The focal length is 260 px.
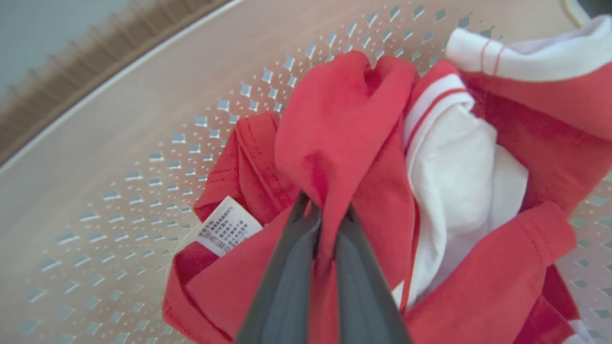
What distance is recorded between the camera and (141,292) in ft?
0.473

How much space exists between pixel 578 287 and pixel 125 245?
248 mm

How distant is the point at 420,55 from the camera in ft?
0.439

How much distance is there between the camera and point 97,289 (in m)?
0.116

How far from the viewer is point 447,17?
4.58 inches

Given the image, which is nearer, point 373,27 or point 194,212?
point 373,27

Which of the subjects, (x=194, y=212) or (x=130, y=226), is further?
(x=194, y=212)

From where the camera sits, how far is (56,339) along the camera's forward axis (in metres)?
0.099

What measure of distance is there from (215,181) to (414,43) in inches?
5.03

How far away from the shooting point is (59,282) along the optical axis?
0.099 meters

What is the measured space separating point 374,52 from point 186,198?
0.123 meters

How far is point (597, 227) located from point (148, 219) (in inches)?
9.48

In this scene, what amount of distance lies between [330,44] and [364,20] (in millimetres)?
18

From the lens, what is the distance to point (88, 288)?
0.366 feet

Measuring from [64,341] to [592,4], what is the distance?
10.04 inches

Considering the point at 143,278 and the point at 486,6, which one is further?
the point at 143,278

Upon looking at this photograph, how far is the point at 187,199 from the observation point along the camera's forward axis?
0.449ft

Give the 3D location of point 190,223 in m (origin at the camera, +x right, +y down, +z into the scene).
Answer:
(-0.069, 0.031, 0.154)

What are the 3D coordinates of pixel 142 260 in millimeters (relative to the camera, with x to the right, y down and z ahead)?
(-87, 47, 136)

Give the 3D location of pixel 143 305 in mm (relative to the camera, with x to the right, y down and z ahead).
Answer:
(-94, 77, 147)

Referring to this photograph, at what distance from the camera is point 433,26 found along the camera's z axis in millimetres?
120
